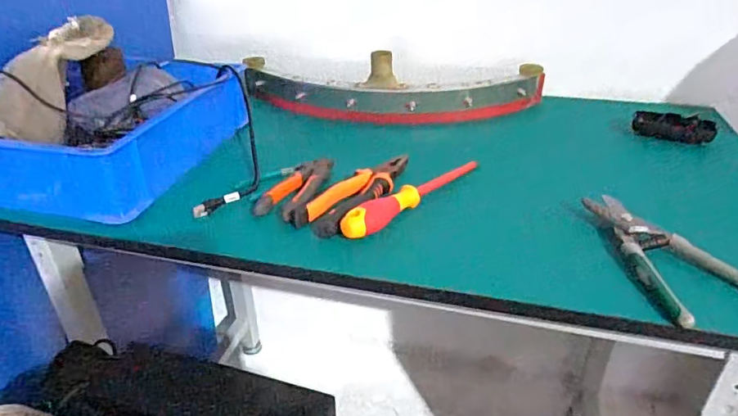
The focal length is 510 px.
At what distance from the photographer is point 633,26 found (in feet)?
3.509

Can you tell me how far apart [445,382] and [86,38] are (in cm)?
113.6

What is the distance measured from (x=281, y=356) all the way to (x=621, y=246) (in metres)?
1.084

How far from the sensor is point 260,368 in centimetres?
134.3

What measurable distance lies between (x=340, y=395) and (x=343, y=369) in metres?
0.089

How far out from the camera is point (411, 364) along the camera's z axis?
1408 millimetres

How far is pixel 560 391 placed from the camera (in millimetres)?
1180

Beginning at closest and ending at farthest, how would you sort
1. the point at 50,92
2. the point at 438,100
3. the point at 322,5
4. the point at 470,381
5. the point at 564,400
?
the point at 50,92, the point at 438,100, the point at 564,400, the point at 470,381, the point at 322,5

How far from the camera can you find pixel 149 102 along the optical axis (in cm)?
62.9

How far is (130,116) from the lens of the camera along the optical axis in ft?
1.991

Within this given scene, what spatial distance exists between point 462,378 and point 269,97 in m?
0.898

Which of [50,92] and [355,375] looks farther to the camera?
[355,375]

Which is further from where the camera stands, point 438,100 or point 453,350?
point 453,350

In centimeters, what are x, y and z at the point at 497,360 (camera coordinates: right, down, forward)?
(32.9, 39.2, 130.3)

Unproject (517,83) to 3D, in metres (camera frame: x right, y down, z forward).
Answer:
(0.252, -0.210, 0.860)

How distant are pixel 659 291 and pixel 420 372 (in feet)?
3.367

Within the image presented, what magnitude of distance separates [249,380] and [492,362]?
0.874 m

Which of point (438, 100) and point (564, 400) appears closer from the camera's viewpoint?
point (438, 100)

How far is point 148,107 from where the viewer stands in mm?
625

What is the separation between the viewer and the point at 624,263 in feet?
1.631

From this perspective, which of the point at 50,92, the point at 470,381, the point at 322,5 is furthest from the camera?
the point at 322,5

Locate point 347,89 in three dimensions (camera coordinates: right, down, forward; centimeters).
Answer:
(-3.5, -19.0, 81.7)

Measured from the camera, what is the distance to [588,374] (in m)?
1.135
